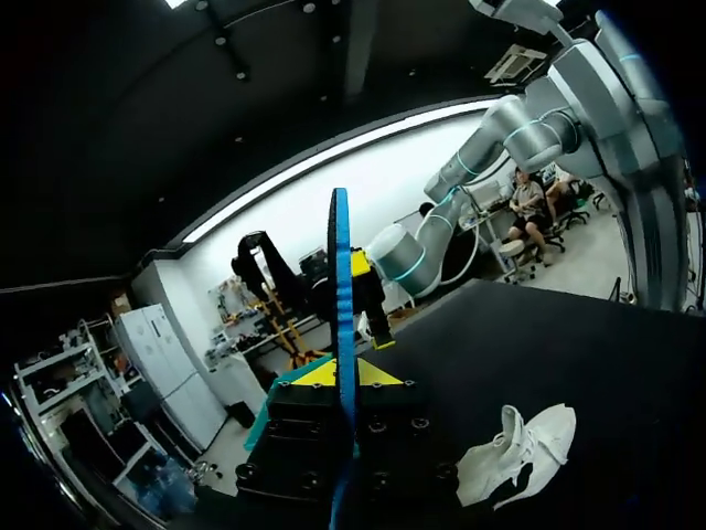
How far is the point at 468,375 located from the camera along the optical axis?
1.579ft

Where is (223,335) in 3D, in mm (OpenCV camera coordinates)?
(-1926, 973, 3058)

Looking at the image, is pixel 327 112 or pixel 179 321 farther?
pixel 327 112

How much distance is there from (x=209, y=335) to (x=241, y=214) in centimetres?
194.3

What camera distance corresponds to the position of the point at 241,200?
9.129 feet

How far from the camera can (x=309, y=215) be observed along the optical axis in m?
3.195

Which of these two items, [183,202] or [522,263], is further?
[183,202]

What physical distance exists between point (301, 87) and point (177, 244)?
2914 mm

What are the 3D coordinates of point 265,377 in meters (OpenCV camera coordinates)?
(-1.289, 1.603, 3.092)

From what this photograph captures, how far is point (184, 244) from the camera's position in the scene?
9.962 ft

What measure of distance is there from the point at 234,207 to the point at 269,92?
62.89 inches

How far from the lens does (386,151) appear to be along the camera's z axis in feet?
10.539

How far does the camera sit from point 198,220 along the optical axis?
8.845 ft

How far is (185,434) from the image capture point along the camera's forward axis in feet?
5.622

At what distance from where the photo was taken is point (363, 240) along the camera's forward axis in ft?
10.542

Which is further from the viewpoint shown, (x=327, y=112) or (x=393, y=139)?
(x=393, y=139)

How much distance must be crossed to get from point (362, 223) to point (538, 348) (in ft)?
9.690
